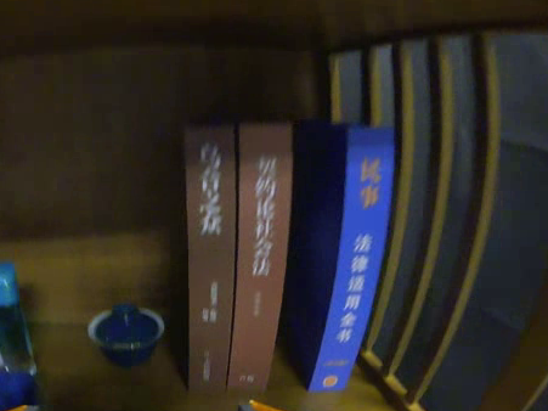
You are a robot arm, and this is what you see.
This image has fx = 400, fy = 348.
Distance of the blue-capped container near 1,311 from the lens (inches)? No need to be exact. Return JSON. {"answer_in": 11}
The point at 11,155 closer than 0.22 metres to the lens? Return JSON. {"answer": false}
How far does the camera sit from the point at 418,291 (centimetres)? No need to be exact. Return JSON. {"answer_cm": 32}
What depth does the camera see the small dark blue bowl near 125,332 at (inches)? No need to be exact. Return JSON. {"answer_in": 13}
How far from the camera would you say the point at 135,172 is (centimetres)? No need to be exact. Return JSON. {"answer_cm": 40}
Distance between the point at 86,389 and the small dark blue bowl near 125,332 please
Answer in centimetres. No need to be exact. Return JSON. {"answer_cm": 8}
